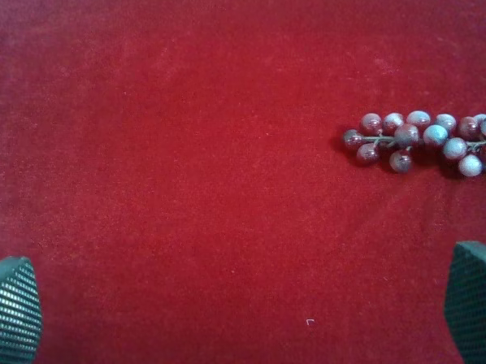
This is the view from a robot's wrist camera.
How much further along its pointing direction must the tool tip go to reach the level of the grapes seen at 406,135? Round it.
The grapes seen at 406,135 is 28 centimeters ahead.
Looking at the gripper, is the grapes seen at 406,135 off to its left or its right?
It's right for the grapes seen at 406,135.
